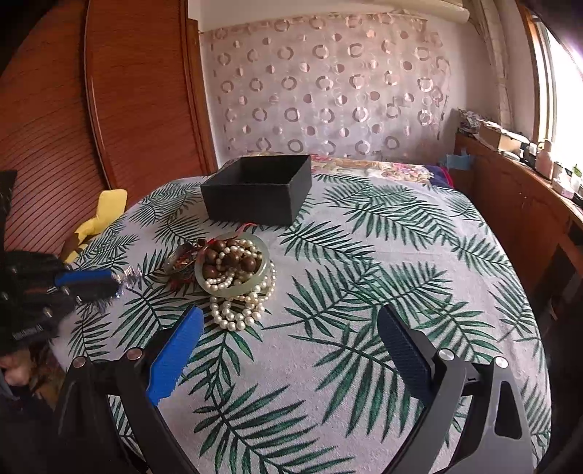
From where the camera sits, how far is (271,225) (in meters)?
0.29

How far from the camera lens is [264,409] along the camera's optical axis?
11.8 centimetres

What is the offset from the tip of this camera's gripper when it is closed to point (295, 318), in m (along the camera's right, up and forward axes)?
(0.003, -0.022, 0.047)

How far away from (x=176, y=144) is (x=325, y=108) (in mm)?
1367

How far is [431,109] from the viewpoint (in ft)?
4.74

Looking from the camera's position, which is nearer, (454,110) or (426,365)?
(426,365)

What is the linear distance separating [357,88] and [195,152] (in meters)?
1.47

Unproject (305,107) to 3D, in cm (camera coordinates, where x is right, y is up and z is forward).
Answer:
(13.9, 128.2, 179.2)

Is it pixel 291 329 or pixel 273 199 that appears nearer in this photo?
pixel 291 329

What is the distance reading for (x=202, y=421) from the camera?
0.356 ft

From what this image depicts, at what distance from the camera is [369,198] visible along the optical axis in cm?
32.5

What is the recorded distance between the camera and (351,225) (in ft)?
0.89

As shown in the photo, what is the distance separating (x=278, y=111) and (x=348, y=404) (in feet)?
7.36

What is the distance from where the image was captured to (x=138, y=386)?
4.8 cm

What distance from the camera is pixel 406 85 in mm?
1393

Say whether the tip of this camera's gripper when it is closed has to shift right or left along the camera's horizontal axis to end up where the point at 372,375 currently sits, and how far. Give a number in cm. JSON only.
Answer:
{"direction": "right", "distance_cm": 5.6}

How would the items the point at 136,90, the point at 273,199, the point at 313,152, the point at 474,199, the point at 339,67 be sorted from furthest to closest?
the point at 313,152 → the point at 339,67 → the point at 474,199 → the point at 136,90 → the point at 273,199

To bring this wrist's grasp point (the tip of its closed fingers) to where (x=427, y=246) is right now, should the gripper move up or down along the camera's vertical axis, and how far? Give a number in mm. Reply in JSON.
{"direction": "up", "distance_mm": 36}

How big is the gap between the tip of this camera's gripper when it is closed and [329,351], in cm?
5.3

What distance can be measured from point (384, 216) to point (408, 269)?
103 mm

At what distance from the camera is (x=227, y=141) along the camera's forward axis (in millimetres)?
2163

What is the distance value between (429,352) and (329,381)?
87mm

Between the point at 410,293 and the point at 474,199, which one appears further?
the point at 474,199

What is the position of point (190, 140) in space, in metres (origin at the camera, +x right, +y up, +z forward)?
(-0.624, 0.652, 1.185)

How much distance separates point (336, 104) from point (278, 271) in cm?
202.4

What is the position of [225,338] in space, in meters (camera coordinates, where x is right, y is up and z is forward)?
(-0.053, -0.074, 0.164)

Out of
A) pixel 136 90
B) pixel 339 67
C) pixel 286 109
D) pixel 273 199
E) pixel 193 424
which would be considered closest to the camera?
pixel 193 424
